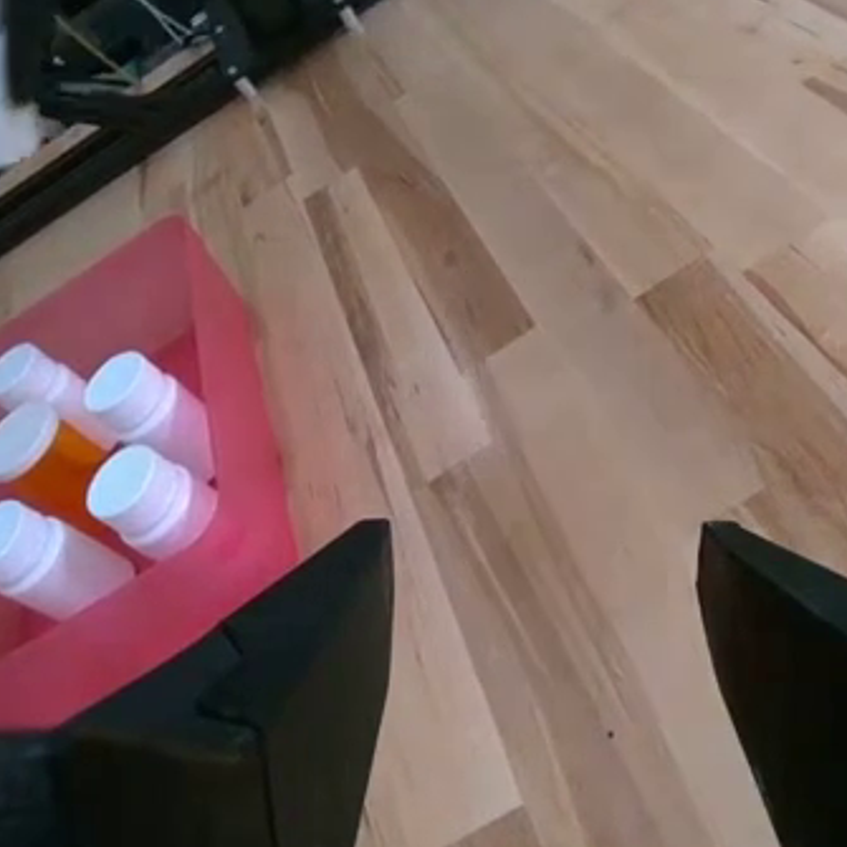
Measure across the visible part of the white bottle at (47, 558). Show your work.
Actual span ≈ 3.8 cm
Edge pixels: (22, 603), (66, 526)
Span in pixels = √((66 − 22)² + (603 − 526)²) = 89 px
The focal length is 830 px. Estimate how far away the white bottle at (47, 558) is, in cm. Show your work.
Distance = focal length × actual span / span in pixels = 830 × 3.8 / 89 = 35.4 cm
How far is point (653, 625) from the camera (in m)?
0.288
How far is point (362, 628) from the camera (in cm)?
8.7
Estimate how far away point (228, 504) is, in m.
0.338
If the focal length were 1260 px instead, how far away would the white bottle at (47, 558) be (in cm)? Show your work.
Distance = focal length × actual span / span in pixels = 1260 × 3.8 / 89 = 53.8 cm
